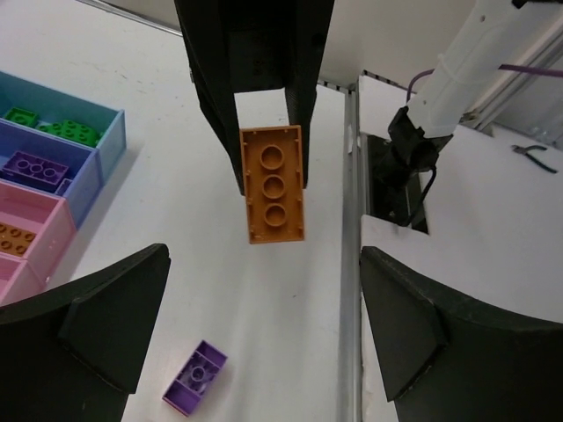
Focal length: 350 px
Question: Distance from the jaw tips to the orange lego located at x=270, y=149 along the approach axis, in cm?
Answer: 6.2 centimeters.

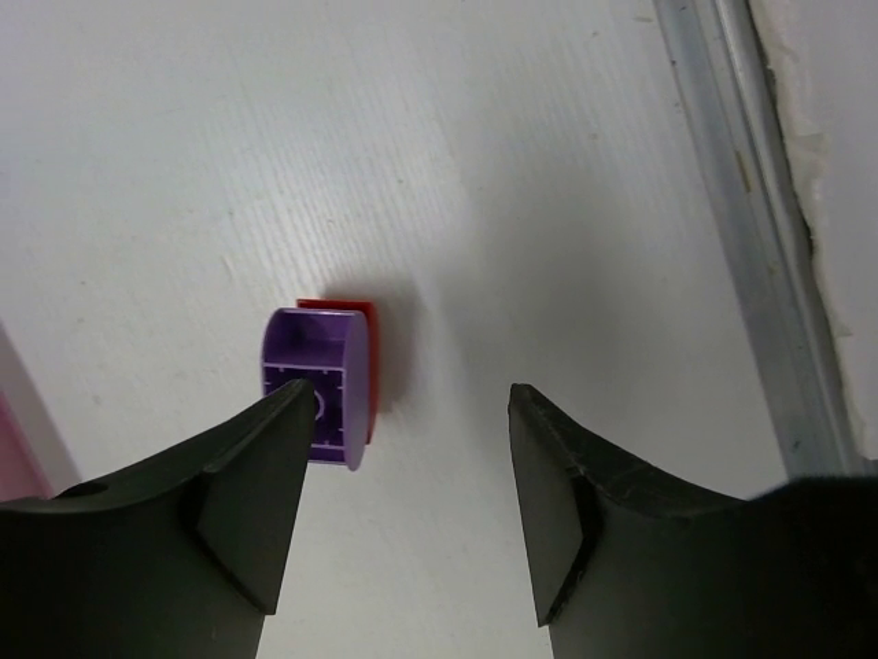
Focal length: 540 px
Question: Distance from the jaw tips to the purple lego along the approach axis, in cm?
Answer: 4.0 centimeters.

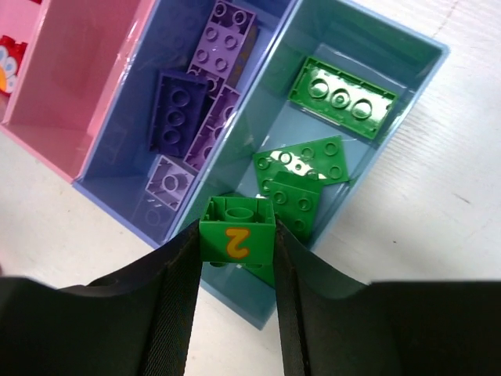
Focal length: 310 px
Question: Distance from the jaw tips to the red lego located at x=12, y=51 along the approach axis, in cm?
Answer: 16.9 centimeters.

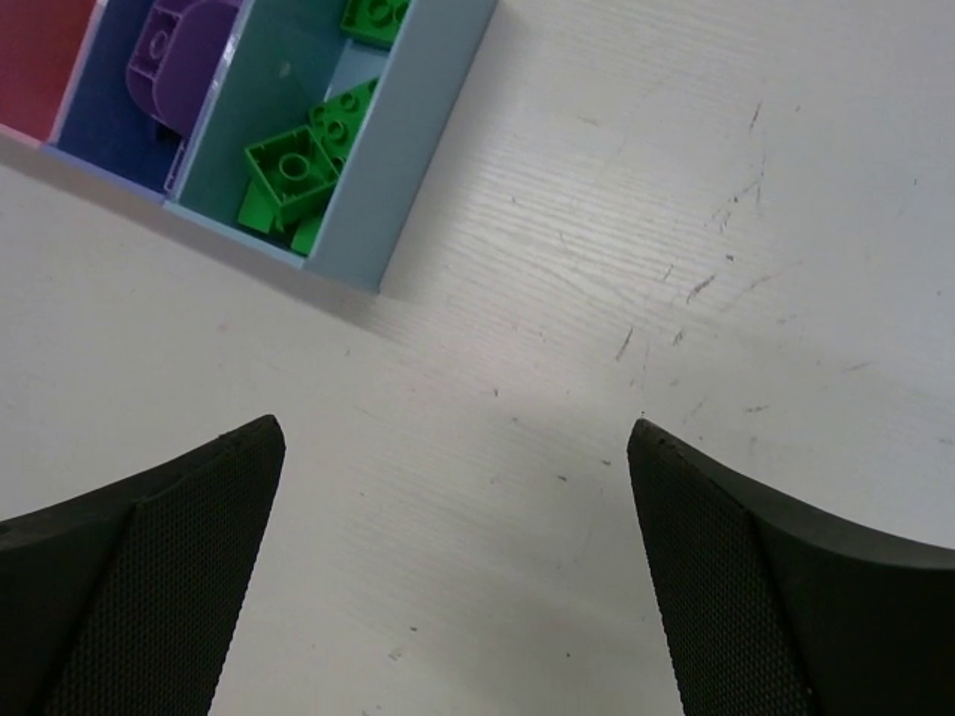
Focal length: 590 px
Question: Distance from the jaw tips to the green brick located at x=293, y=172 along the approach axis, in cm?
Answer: 15.9 centimeters.

